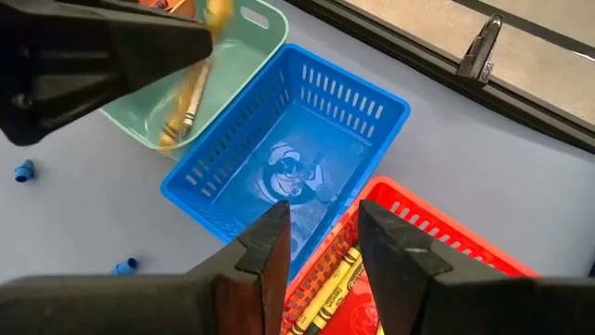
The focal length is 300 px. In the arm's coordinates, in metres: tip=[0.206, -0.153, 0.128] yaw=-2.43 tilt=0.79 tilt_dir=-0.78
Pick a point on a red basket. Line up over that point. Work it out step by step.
Red basket: pixel (405, 202)
Going straight down, the gripper lands at: (324, 251)
Error right in the picture ≈ 0.052 m
Error up in the picture ≈ 0.030 m
Picture right, in the arm's axes = (cos(yaw), sin(yaw)) = (cos(-2.43), sin(-2.43)) = (-0.757, -0.653)
Picture up, in the arm's axes = (-sin(yaw), cos(yaw)) = (0.653, -0.757)
Move = error right * picture right + error up * picture up = 0.052 * (-0.757, -0.653) + 0.030 * (0.653, -0.757) = (-0.020, -0.057) m
Target = tip + move = (0.206, -0.153) + (-0.020, -0.057) = (0.186, -0.210) m
Length of the move = sqrt((-0.020)^2 + (-0.057)^2) = 0.060 m
Lined up already (within 0.02 m)? 0.060 >= 0.02, so no
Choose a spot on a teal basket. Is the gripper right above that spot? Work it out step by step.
Teal basket: pixel (244, 37)
Going straight down, the gripper lands at: (324, 251)
Error right in the picture ≈ -0.073 m
Error up in the picture ≈ 0.214 m
Picture right, in the arm's axes = (cos(yaw), sin(yaw)) = (cos(-2.43), sin(-2.43)) = (-0.757, -0.653)
Picture up, in the arm's axes = (-sin(yaw), cos(yaw)) = (0.653, -0.757)
Move = error right * picture right + error up * picture up = -0.073 * (-0.757, -0.653) + 0.214 * (0.653, -0.757) = (0.195, -0.114) m
Target = tip + move = (0.206, -0.153) + (0.195, -0.114) = (0.401, -0.267) m
Length of the move = sqrt(0.195^2 + (-0.114)^2) = 0.226 m
Lined up (within 0.02 m)? 0.226 >= 0.02, so no
